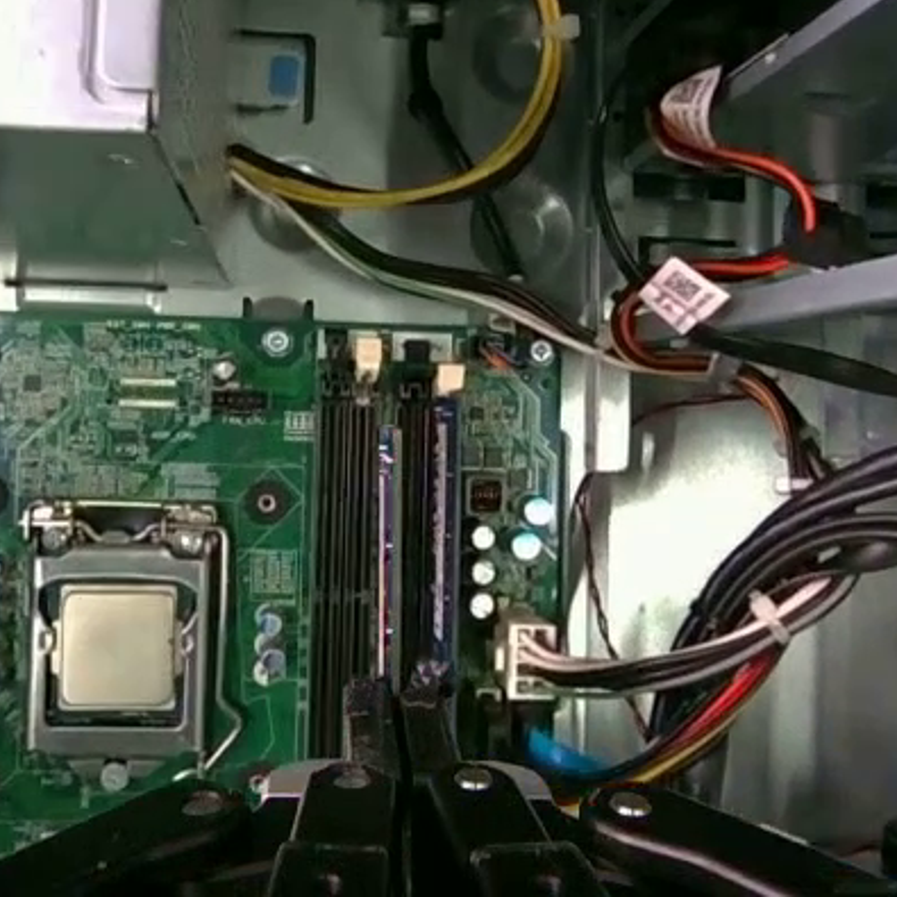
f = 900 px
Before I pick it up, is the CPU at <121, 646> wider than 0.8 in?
yes
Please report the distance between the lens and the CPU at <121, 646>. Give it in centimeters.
23.3 cm
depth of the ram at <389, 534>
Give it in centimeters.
23.8 cm
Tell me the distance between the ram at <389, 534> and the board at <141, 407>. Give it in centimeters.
7.4 cm
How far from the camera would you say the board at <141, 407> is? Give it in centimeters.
24.2 cm
